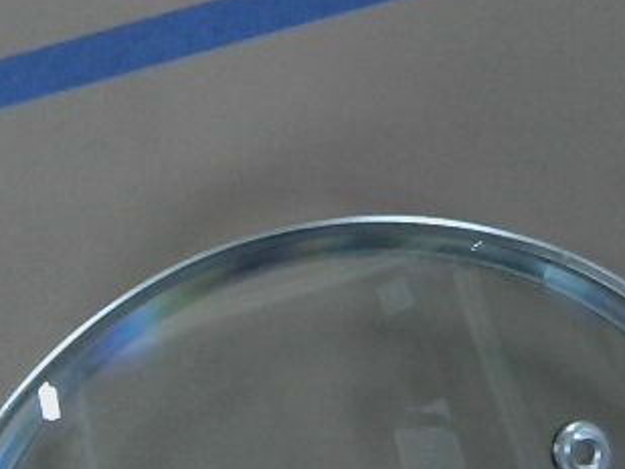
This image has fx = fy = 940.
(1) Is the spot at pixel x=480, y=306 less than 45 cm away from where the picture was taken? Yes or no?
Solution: Yes
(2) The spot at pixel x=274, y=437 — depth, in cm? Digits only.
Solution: 19.7
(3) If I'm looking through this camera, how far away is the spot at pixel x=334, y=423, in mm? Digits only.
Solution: 196
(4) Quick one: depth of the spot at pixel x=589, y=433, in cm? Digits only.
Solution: 19.5
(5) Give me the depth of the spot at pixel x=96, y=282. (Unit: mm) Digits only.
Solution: 200
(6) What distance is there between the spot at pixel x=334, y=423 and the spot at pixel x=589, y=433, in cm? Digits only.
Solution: 5.3
